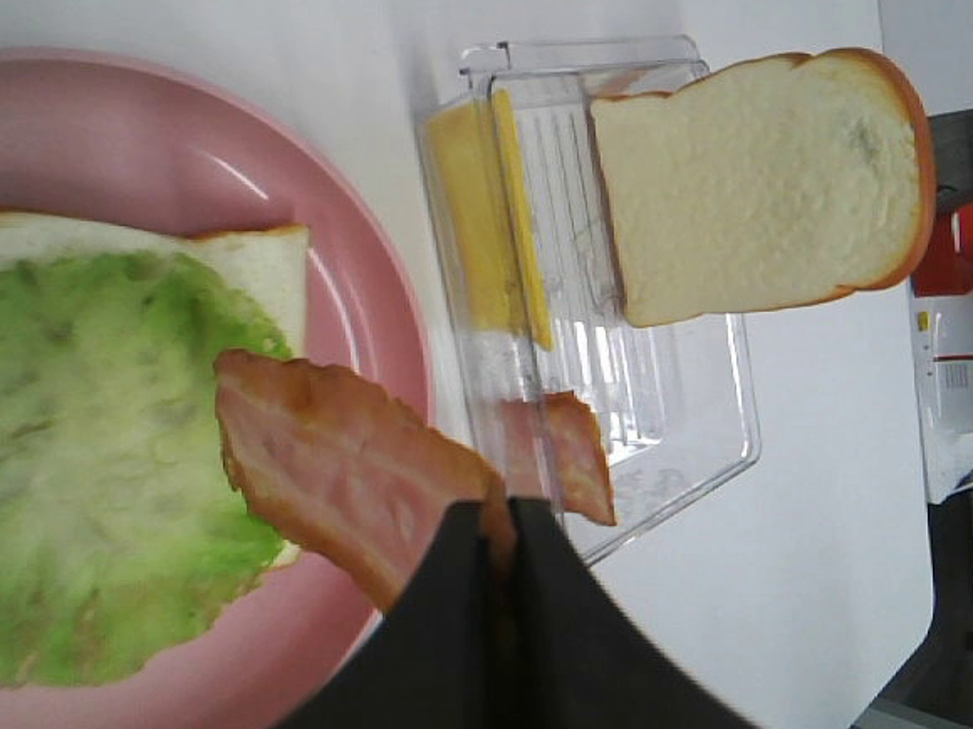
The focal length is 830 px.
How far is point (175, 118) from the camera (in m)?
0.249
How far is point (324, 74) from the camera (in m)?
0.300
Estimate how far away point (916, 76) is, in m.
0.578
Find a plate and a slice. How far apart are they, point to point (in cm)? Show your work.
Plate: pixel (78, 134), depth: about 23.8 cm
Slice: pixel (770, 185), depth: about 33.8 cm
Gap across the image: about 23.1 cm
Depth gap = 33.8 - 23.8 = 10.0 cm
Straight-line distance = sqrt(gap across the image^2 + depth gap^2) = sqrt(23.1^2 + 10.0^2) = 25.2 cm
